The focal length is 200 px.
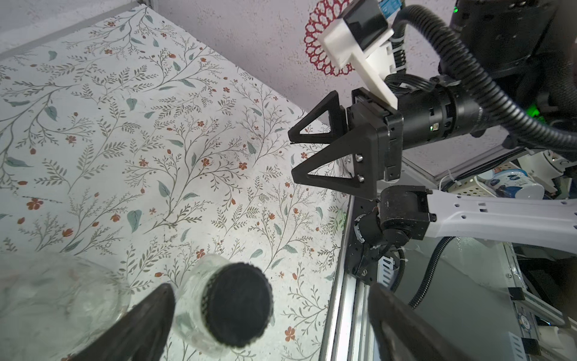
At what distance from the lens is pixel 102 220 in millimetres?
297

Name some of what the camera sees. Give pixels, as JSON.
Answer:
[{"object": "black cap", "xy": [235, 301]}]

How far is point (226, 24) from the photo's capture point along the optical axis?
0.546 m

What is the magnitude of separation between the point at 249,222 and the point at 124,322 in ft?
1.000

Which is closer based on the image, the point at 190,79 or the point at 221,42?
the point at 190,79

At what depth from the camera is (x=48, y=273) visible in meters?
0.253

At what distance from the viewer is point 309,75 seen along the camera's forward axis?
57.1 cm

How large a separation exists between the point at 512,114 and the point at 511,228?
30.3 cm

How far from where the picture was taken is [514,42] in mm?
148

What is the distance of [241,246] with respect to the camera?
1.142 feet

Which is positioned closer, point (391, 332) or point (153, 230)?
point (391, 332)

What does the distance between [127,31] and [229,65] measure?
23.8 centimetres

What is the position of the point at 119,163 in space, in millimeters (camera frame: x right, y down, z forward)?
(-260, -23, 340)

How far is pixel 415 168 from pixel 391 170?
0.600 metres

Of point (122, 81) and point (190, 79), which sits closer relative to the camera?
point (122, 81)

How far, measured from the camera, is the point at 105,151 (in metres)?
0.341

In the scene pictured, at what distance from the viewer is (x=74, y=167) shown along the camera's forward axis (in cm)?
31.6

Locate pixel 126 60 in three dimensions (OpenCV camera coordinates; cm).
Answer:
(-32.1, -23.9, 43.8)
